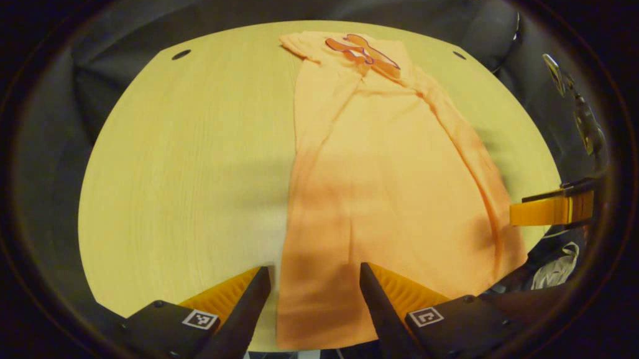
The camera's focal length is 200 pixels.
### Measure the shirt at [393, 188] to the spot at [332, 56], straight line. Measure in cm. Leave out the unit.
29.5

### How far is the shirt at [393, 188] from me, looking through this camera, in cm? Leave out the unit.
19.6

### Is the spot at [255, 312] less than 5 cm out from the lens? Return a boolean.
False

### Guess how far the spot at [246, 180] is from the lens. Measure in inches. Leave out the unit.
7.6

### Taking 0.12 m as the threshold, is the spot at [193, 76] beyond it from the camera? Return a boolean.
True

